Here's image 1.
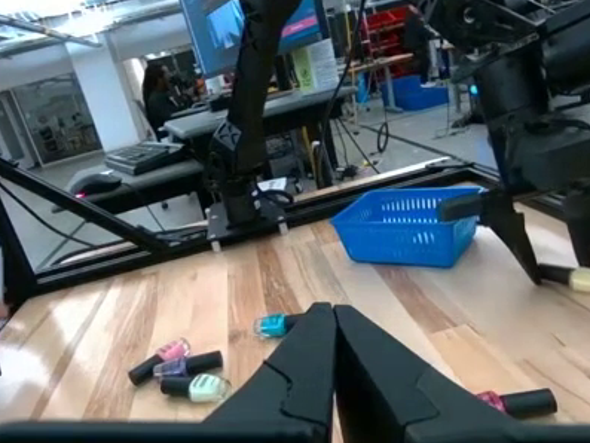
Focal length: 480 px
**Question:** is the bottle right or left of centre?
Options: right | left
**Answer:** right

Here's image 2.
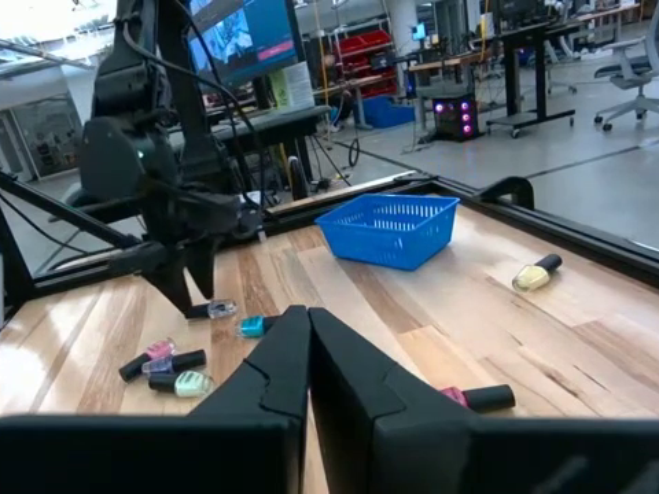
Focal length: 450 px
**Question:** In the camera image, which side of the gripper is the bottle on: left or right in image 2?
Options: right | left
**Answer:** left

